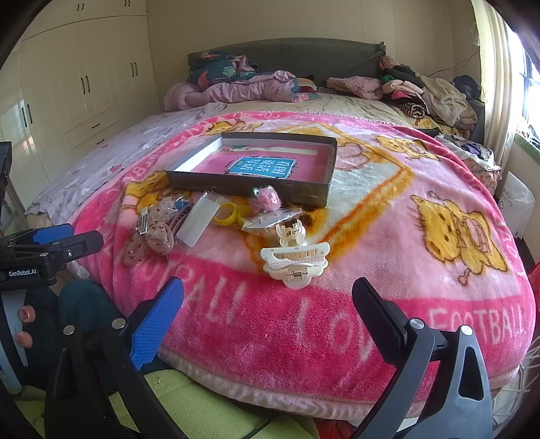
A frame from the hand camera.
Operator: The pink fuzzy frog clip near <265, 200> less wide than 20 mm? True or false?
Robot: False.
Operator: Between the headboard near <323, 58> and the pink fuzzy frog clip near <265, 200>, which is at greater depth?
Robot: The headboard.
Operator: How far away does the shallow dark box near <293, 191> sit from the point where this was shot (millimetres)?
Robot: 299 mm.
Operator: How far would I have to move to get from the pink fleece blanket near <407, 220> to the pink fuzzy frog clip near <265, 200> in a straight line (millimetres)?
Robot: 213 mm.
